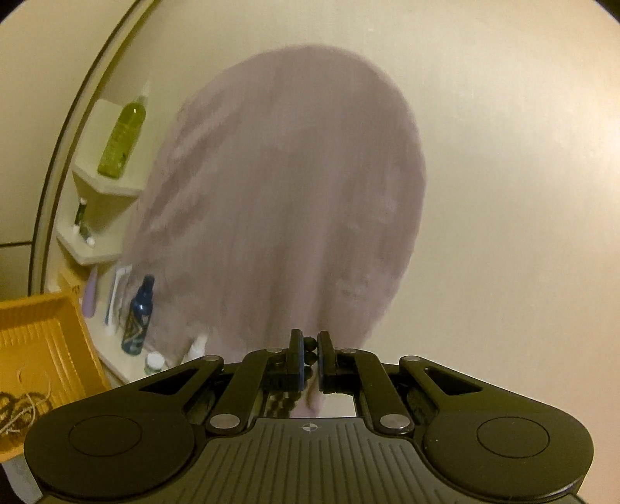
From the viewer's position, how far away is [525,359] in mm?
382

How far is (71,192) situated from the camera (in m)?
0.39

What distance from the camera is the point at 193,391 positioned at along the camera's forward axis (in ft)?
0.22

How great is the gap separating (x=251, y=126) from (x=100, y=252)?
348 millimetres

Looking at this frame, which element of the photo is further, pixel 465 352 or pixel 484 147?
pixel 465 352

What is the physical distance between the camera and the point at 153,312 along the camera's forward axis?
1.462 ft

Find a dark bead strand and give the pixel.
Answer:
(309,342)

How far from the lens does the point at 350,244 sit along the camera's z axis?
36.9cm

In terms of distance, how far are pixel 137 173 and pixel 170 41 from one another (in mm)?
312

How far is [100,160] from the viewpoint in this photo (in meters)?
0.40

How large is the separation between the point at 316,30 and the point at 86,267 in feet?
2.16

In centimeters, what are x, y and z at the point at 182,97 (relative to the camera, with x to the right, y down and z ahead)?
(-22.8, -31.2, 42.5)

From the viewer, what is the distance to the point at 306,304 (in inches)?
15.31

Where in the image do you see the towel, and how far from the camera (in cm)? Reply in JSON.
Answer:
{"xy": [279, 193], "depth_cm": 37.7}

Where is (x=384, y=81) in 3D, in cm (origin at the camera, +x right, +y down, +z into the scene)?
(11.0, -26.8, 34.0)

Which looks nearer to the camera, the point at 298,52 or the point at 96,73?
the point at 298,52

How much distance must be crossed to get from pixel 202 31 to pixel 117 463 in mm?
660

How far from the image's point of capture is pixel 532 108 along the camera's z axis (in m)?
0.32
